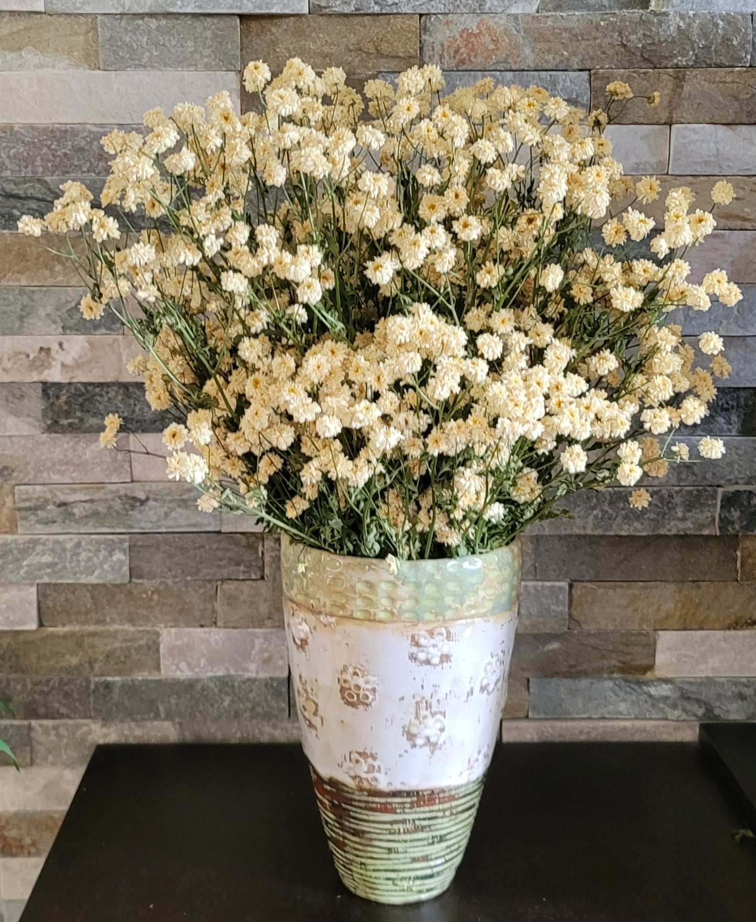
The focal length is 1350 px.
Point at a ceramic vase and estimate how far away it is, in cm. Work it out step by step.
Position in the image: (399, 704)
Endpoints: (397, 901), (399, 563)
Apparent size = √((399 - 397)² + (901 - 563)²) = 338 px
Physical size ≈ 28.0 cm
Distance from the camera = focal length · physical size / apparent size = 1350 · 28.0 / 338 = 111.8 cm
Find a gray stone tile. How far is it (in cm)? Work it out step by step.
Position in the image: (587, 40)
Endpoints: (425, 42), (751, 40)
Apparent size = √((751 - 425)² + (42 - 40)²) = 326 px
Physical size ≈ 31.5 cm
Distance from the camera = focal length · physical size / apparent size = 1350 · 31.5 / 326 = 130.4 cm
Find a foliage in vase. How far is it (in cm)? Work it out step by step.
Position in the image: (401, 302)
Endpoints: (19, 225), (726, 369)
Apparent size = √((726 - 19)² + (369 - 225)²) = 722 px
Physical size ≈ 57.1 cm
Distance from the camera = focal length · physical size / apparent size = 1350 · 57.1 / 722 = 106.8 cm
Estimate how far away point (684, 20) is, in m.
1.306
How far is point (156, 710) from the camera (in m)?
1.422
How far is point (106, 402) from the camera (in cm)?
136.9
